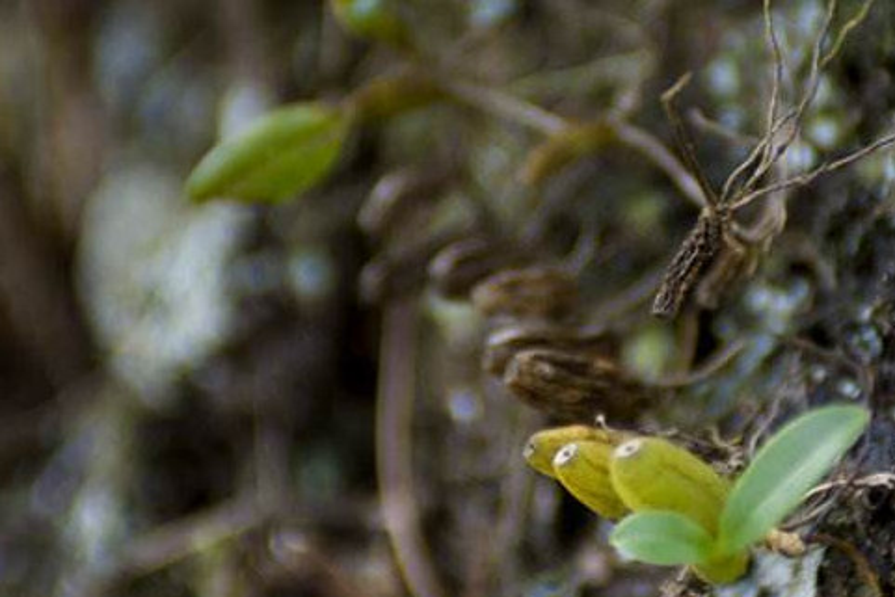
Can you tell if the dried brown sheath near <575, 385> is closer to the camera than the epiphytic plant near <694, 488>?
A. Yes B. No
B
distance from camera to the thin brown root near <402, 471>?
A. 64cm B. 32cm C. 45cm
B
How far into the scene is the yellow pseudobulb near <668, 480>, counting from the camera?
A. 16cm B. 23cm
B
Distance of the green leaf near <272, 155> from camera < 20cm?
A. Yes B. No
B
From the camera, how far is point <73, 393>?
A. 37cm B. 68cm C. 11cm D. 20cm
A
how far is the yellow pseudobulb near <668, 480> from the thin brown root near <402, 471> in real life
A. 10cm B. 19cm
A
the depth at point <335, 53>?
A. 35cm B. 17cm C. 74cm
A
